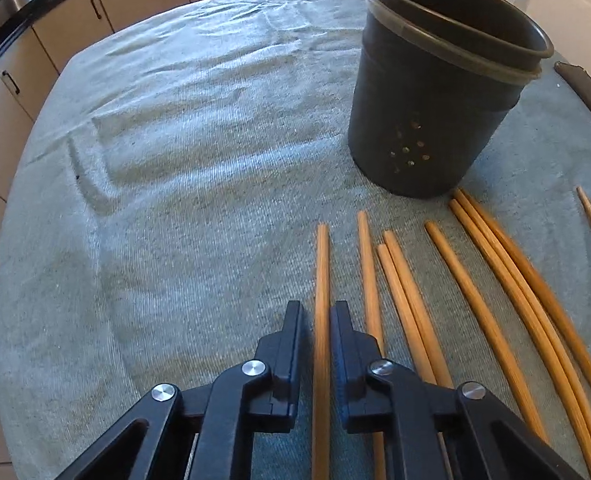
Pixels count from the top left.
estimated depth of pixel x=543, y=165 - 16 centimeters.
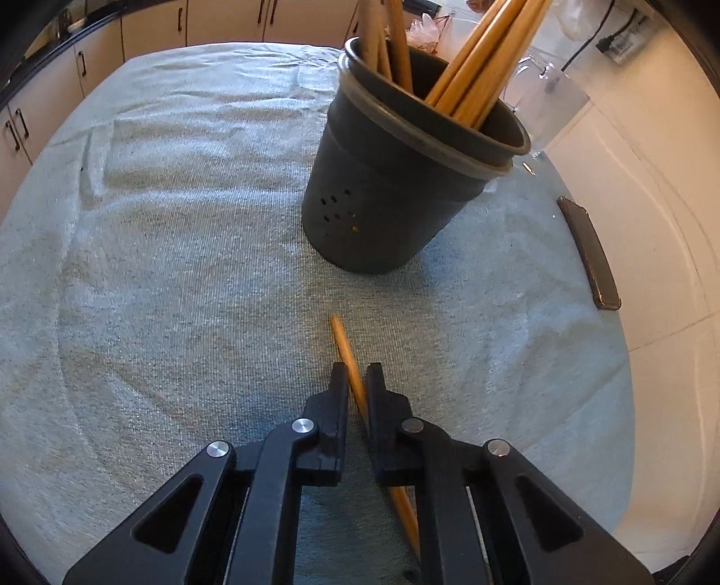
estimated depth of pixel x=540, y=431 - 15 centimeters.
